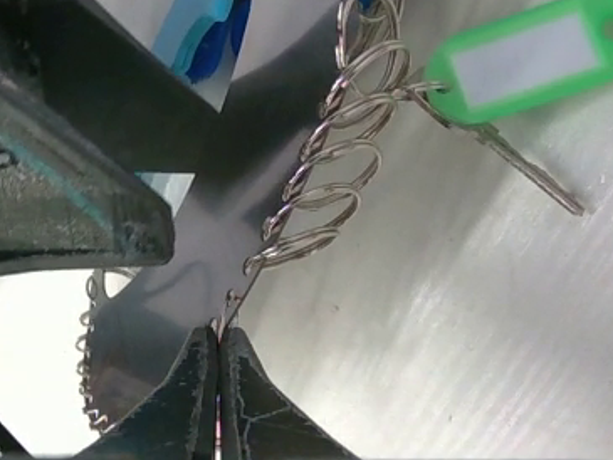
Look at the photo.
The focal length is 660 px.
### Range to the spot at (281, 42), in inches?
It's about 7.8 in away.

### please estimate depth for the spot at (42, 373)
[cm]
Somewhere near 29.2 cm.

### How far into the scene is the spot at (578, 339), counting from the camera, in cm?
The spot at (578, 339) sits about 17.1 cm away.

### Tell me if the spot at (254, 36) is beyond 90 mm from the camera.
Yep

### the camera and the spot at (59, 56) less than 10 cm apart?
Nope

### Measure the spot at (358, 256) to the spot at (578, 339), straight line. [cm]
Around 6.3 cm, point to point.

